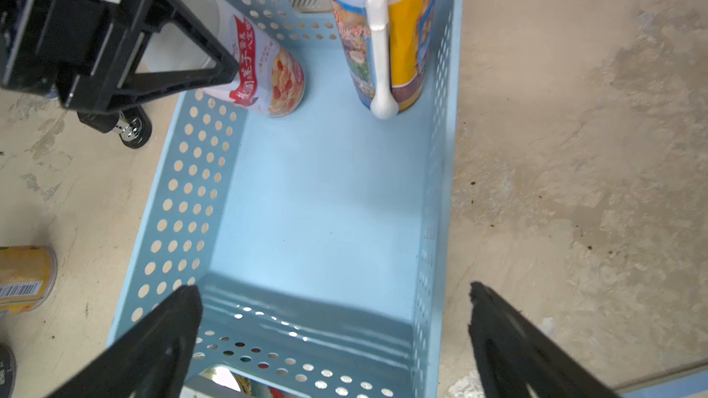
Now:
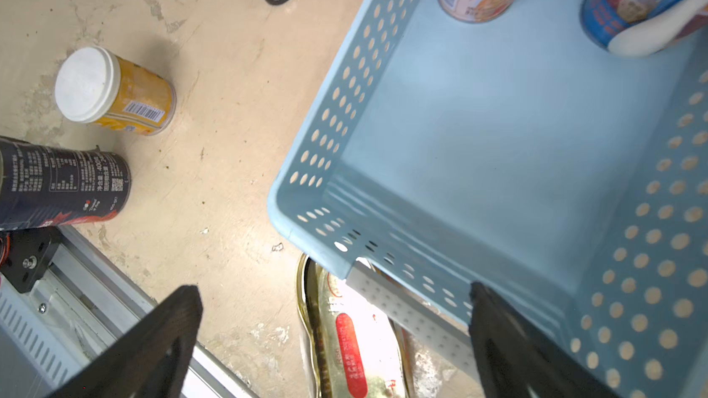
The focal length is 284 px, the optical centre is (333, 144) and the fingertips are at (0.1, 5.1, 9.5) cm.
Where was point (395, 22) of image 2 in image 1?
[220, 141]
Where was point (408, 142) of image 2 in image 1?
[262, 233]
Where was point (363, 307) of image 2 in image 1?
out of view
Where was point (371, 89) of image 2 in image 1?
[220, 198]
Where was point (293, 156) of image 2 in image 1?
[125, 298]
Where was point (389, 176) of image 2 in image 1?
[253, 271]
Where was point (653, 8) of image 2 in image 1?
[373, 89]
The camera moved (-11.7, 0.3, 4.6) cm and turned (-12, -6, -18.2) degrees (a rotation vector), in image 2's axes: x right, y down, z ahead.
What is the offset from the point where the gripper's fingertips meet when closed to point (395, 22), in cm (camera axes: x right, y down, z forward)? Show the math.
Same point in image 1: (220, 141)
Lens distortion: small
With the camera's turn undone = (220, 141) rotated by (12, 6, 18.2) degrees = (265, 52)
Shift in x = 265 − 395 = -130 px
Pixels from centre = 265 − 333 = -68 px
Depth = (focal length × move right − pixels from centre × move ahead) ÷ shift = (284 × (-11.7) − (-68) × 4.6) ÷ (-130) = (-3322.8 − (-312.8)) ÷ (-130) = -3010 ÷ (-130) = 23.2 cm
Right of the camera ≈ 5.0 cm
Down from the camera ≈ -9.3 cm
From the fingertips = (right, down, depth) − fingertips = (5.0, -9.3, 23.2) − (0.1, 5.1, 9.5) = (4.9, -14.4, 13.7) cm
Is that point where the fingertips would close? no
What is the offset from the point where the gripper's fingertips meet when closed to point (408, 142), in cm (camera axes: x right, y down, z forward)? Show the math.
Same point in image 1: (262, 233)
Lens distortion: small
With the camera's turn undone = (262, 233) rotated by (12, 6, 18.2) degrees = (281, 150)
Shift in x = 281 − 408 = -127 px
Pixels from centre = 281 − 333 = -52 px
Depth = (focal length × move right − pixels from centre × move ahead) ÷ shift = (284 × (-11.7) − (-52) × 4.6) ÷ (-127) = (-3322.8 − (-239.2)) ÷ (-127) = -3083.6 ÷ (-127) = 24.3 cm
Right of the camera = (x − centre x) × depth ÷ focal length = (408 − 333) × 24.3 ÷ 284 = 6.4 cm
Down from the camera = (y − centre y) × depth ÷ focal length = (142 − 144) × 24.3 ÷ 284 = -0.2 cm
From the fingertips = (right, down, depth) − fingertips = (6.4, -0.2, 24.3) − (0.1, 5.1, 9.5) = (6.3, -5.3, 14.8) cm
Is that point where the fingertips would close? no
